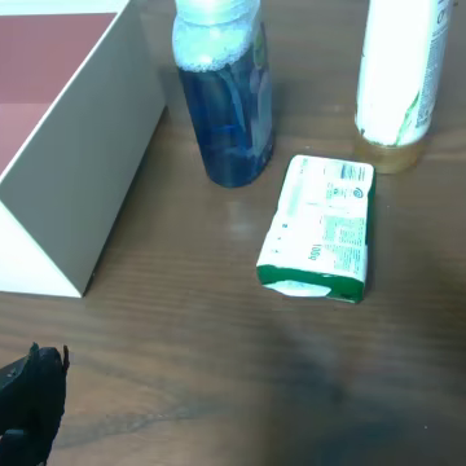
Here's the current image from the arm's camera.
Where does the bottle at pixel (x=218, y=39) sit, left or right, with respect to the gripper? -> Left
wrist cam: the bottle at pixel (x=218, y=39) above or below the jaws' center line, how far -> Up: 7.2 centimeters
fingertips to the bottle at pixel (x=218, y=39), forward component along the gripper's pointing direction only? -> Approximately 16.6 centimeters
